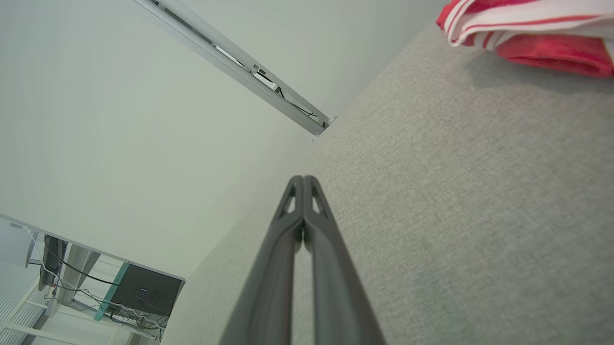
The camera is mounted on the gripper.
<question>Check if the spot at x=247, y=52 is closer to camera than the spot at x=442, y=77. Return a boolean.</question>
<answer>False</answer>
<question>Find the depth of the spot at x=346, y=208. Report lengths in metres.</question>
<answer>0.240</answer>
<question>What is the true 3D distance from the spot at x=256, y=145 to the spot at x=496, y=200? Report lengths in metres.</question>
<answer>0.679</answer>
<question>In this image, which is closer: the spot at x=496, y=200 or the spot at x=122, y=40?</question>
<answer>spot at x=496, y=200</answer>
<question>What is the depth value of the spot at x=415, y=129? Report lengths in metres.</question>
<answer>0.219</answer>
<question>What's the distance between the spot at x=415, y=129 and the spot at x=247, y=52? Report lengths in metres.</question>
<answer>0.529</answer>
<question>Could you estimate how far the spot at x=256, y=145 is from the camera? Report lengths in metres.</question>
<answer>0.753</answer>
